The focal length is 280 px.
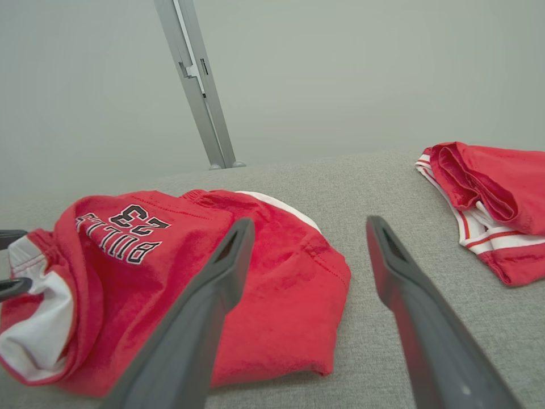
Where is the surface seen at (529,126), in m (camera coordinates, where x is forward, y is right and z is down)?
(0.667, 0.682, -0.206)

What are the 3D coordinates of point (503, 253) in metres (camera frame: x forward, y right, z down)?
(0.196, 0.176, 0.037)

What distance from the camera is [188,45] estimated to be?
652 mm

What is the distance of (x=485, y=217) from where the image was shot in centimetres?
23.2

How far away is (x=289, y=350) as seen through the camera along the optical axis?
0.531 ft

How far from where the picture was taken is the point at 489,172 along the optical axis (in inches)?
9.68

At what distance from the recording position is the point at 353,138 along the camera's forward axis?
2.412 ft

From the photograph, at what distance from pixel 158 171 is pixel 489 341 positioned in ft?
2.753

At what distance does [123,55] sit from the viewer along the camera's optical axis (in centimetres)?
67.6

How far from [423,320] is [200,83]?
73.8 centimetres

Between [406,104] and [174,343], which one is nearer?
[174,343]

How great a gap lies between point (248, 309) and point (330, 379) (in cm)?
6.6

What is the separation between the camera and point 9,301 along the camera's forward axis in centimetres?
18.2

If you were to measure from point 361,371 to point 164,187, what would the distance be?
358 millimetres

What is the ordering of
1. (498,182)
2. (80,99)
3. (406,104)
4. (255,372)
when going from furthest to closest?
(80,99), (406,104), (498,182), (255,372)

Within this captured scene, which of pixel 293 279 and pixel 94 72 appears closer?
pixel 293 279

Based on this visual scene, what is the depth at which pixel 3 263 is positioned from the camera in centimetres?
33.3

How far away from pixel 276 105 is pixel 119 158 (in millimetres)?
470

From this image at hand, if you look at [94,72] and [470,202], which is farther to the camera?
[94,72]

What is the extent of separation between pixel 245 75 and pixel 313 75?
0.161 metres

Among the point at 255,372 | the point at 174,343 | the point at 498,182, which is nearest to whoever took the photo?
the point at 174,343

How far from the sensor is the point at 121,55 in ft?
2.218

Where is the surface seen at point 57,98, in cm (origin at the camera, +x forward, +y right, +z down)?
(74.3, -54.2, -26.8)
